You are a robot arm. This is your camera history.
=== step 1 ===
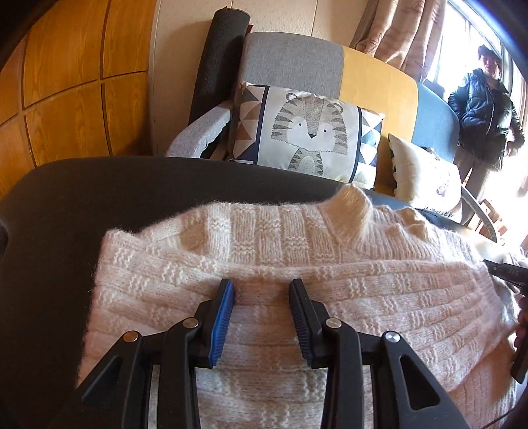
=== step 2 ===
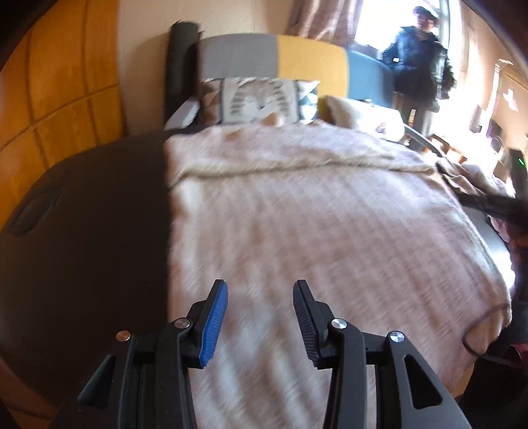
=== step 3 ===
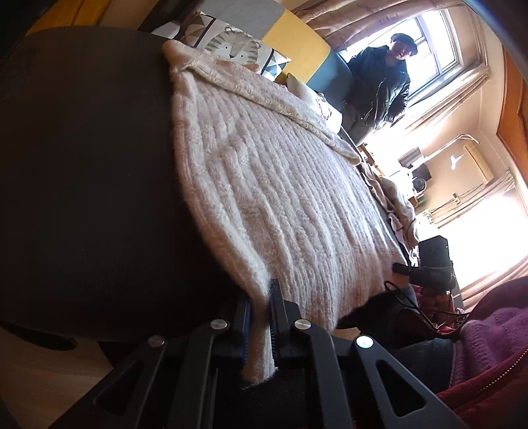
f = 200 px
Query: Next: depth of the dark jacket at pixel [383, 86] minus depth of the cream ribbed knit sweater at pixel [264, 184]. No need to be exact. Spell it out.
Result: Seven hundred fifty-three millimetres.
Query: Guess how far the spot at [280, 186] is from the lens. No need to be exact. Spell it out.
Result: One hundred eighty-seven millimetres.
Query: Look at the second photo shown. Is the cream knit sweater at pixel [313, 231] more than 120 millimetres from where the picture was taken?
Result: Yes.
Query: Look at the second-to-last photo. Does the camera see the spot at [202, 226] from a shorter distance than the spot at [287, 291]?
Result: No.
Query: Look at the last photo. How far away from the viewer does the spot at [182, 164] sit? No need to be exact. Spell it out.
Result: One hundred twenty-eight millimetres.
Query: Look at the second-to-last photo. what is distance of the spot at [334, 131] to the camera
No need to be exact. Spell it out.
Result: Three hundred eighteen millimetres.
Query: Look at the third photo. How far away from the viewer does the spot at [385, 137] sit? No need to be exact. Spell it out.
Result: One thousand five hundred eighty-eight millimetres.
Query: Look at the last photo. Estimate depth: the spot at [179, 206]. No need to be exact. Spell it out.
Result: One hundred twenty-nine millimetres.
